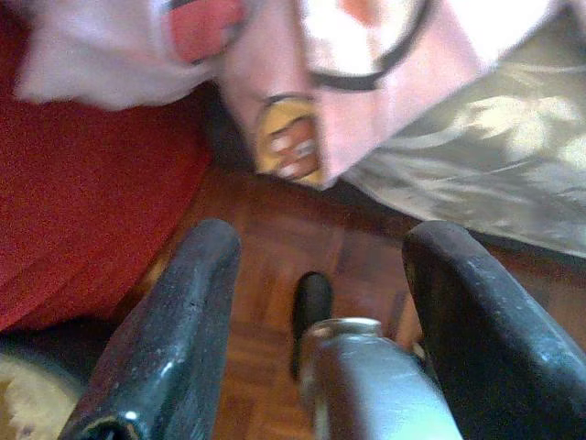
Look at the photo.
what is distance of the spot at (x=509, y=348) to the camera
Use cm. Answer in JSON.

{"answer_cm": 5.9}

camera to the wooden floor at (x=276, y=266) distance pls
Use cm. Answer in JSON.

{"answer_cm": 68.5}

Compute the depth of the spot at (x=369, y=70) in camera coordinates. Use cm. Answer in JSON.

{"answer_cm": 26.1}

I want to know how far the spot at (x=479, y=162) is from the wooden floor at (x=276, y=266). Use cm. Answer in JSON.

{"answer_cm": 43.3}

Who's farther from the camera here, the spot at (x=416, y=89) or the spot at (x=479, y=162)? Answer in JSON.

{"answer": "spot at (x=479, y=162)"}

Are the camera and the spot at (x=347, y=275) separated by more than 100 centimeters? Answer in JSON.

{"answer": false}

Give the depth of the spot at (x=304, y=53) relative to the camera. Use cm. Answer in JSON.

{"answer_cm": 27.3}

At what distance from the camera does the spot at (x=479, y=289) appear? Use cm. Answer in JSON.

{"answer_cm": 6.7}

